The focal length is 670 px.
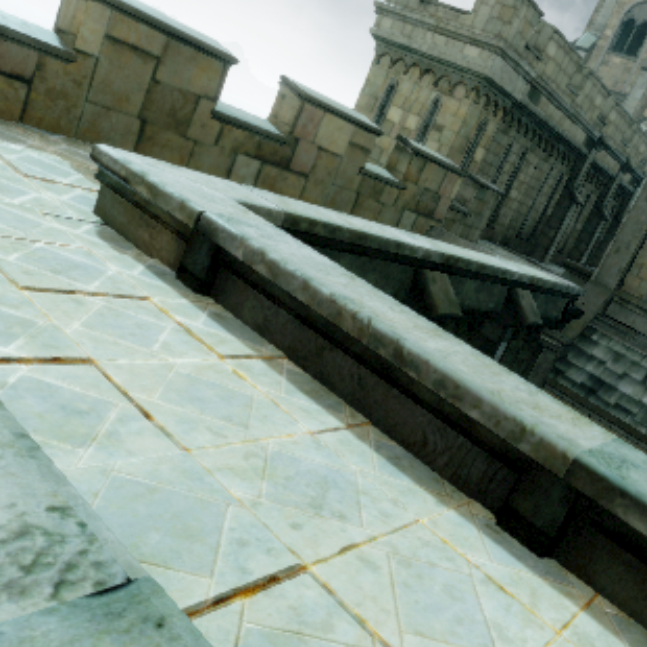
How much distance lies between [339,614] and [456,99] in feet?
53.6

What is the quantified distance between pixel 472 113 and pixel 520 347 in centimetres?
659

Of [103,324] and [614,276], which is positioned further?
[614,276]

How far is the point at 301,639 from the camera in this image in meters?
2.27

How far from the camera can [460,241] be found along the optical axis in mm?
15345

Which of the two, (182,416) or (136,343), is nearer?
(182,416)

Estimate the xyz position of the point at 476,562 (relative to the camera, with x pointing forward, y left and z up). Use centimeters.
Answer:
(312, -74, -115)

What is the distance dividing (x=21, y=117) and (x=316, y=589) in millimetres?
7825

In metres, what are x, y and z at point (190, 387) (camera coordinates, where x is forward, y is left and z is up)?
(3.72, 0.69, -0.35)

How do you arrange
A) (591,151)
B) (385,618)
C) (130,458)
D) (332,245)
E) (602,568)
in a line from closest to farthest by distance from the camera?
(385,618) → (130,458) → (602,568) → (332,245) → (591,151)

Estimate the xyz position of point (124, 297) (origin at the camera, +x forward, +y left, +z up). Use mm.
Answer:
(4562, 1273, 164)

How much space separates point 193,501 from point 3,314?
1629 mm

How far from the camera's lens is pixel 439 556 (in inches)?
120

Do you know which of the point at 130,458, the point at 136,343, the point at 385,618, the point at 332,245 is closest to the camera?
the point at 385,618

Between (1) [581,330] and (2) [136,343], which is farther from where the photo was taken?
(1) [581,330]

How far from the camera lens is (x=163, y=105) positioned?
31.9 feet

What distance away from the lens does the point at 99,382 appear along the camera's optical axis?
11.2 ft

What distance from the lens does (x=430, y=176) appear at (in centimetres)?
1490

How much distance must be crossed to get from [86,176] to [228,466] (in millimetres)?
5157

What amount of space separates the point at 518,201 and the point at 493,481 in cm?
1866

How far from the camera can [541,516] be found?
133 inches

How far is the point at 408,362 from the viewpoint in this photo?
3933 mm

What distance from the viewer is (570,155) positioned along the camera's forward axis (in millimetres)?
21817
